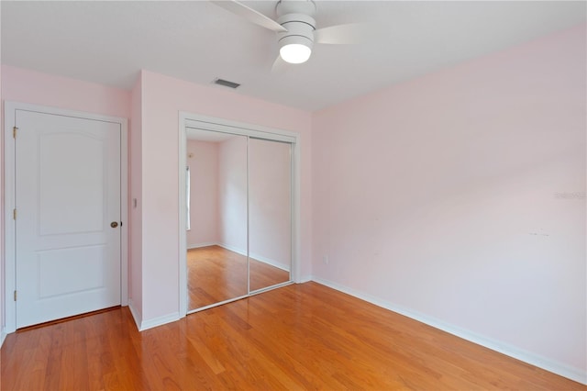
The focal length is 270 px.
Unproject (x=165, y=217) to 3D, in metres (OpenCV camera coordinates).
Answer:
(-1.31, 0.22, 2.80)

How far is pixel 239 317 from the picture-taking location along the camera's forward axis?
2938 millimetres

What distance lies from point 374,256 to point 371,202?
650mm

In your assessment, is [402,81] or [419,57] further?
[402,81]

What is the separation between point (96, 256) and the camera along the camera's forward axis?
119 inches

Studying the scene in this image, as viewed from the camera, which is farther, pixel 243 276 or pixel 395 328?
pixel 243 276

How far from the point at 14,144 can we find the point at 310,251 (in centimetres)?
356

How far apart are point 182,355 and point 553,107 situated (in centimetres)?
348

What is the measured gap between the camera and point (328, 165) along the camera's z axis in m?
3.87

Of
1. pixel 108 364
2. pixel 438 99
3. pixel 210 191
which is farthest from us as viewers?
pixel 210 191

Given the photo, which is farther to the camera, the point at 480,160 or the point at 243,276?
the point at 243,276

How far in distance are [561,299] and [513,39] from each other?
6.59 feet

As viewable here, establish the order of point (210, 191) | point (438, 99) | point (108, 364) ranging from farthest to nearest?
1. point (210, 191)
2. point (438, 99)
3. point (108, 364)

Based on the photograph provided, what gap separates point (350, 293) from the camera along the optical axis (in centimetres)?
356

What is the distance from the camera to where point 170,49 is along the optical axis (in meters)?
2.26

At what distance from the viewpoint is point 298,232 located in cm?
398

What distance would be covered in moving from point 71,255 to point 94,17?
7.69 feet

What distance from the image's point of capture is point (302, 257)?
405cm

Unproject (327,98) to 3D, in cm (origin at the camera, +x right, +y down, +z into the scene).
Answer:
(44, -124, 349)

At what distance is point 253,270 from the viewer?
3854 millimetres

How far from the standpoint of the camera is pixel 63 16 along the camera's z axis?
1827 millimetres

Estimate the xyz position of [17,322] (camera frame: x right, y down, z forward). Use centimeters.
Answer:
(-264, 122, 262)

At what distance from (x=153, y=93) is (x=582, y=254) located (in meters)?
3.81
